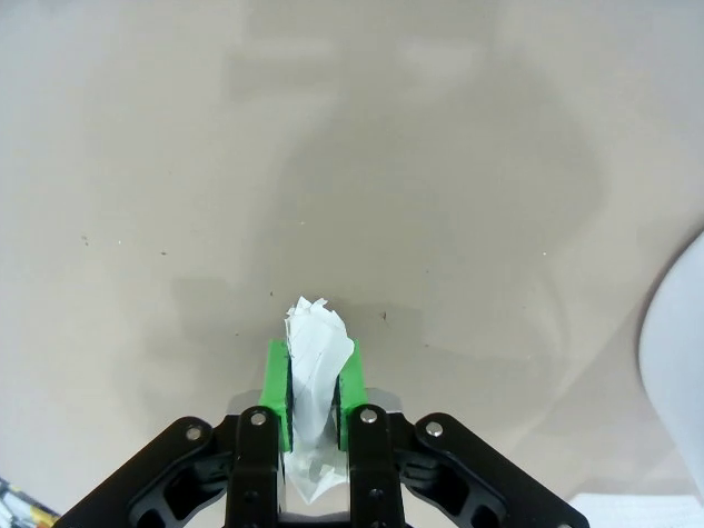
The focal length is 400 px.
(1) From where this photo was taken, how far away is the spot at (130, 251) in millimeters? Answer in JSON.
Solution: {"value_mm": 143}
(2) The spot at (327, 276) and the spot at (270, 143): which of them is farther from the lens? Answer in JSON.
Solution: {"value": "spot at (327, 276)"}
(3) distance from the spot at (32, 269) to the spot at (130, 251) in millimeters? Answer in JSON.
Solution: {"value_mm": 64}
